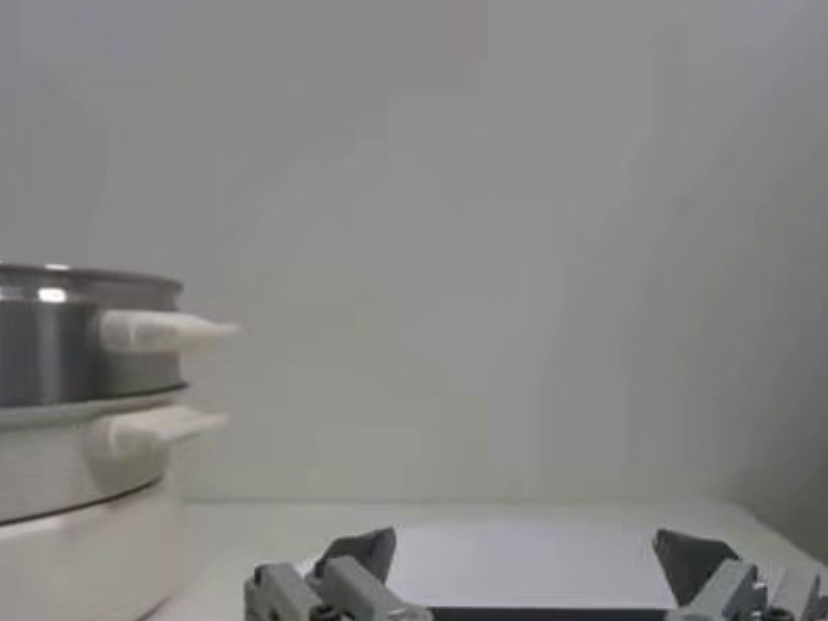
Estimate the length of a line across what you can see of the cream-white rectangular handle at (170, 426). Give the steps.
True size: about 8.5 cm
Endpoints: (93, 440), (226, 417)
Apparent size = sqrt((226 - 93)^2 + (440 - 417)^2) = 135 px
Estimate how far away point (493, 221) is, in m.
0.730
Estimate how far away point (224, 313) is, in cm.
72.8
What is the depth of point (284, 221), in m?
0.720
